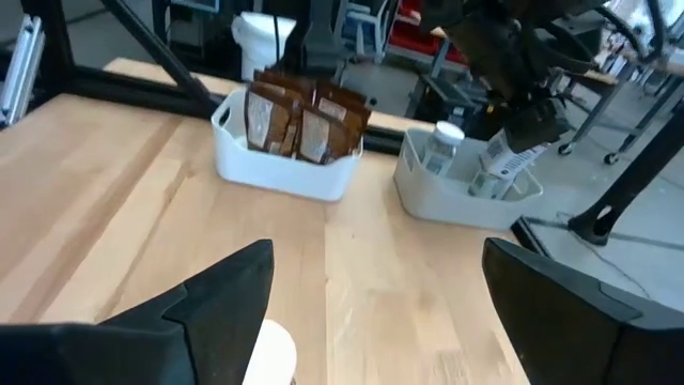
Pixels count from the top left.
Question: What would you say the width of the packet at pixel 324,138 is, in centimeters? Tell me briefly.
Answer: 7 centimeters

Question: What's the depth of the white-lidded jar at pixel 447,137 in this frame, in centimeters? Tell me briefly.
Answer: It's about 49 centimeters away.

